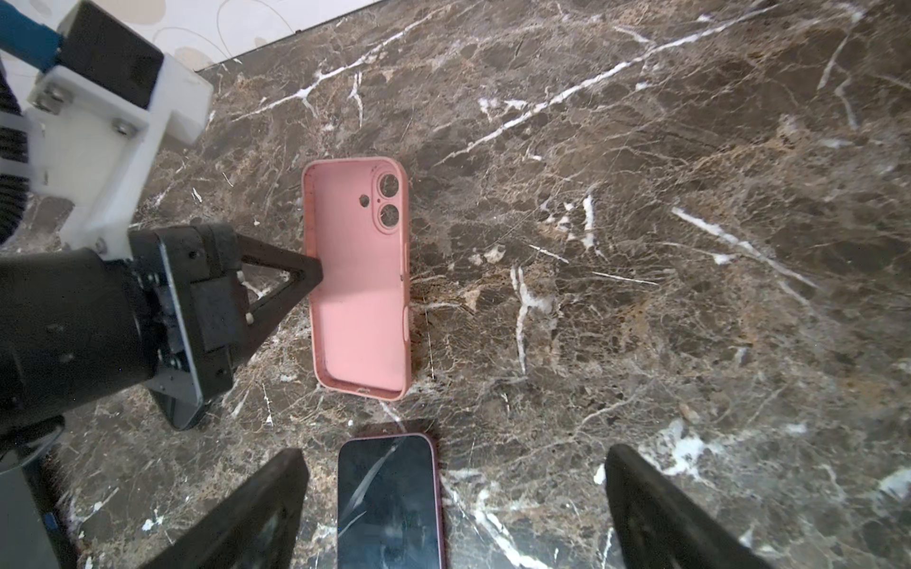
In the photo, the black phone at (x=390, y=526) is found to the left of the gripper.
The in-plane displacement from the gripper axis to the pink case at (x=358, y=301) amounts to 6.4 cm left and 2.3 cm down.
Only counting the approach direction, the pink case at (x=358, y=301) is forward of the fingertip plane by 12.9 cm.
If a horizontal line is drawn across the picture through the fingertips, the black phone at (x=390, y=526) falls below it.
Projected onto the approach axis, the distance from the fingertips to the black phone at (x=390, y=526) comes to 5.3 cm.
